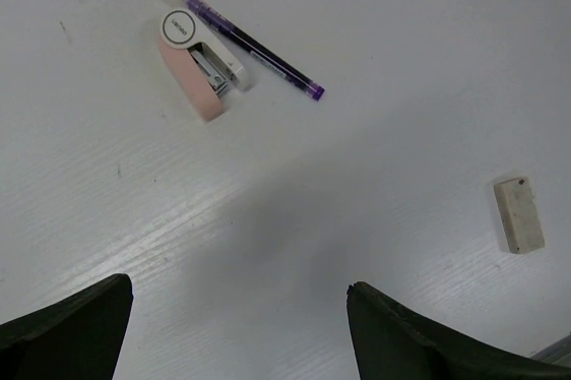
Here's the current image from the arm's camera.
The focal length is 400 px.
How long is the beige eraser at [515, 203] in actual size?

2.1 inches

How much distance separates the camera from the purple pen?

11.0 inches

